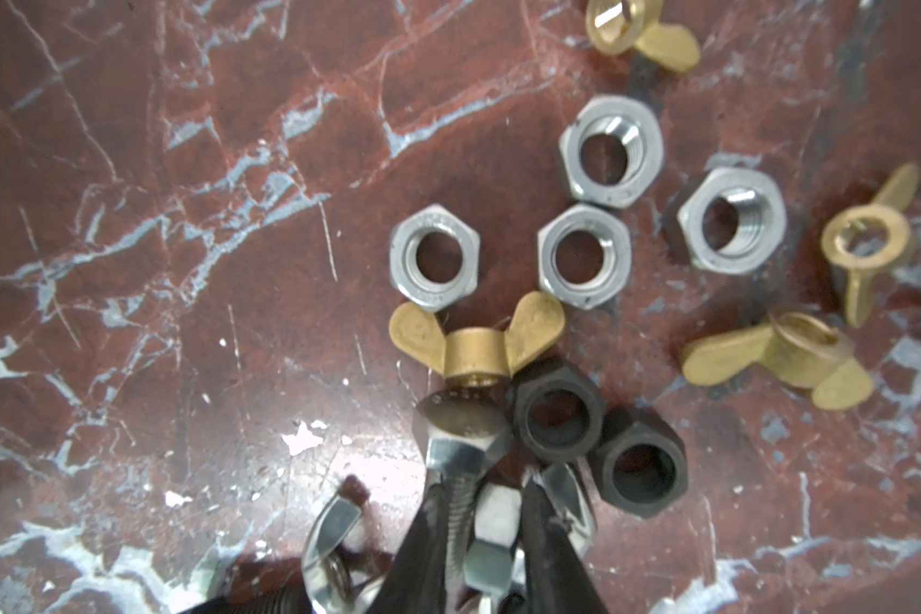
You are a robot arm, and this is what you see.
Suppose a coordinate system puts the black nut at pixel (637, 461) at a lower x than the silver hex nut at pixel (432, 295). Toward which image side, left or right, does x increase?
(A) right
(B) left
B
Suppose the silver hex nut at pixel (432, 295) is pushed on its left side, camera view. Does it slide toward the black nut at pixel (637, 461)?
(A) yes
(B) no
A
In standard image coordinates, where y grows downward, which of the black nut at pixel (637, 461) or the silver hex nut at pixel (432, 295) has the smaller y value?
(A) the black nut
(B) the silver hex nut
B
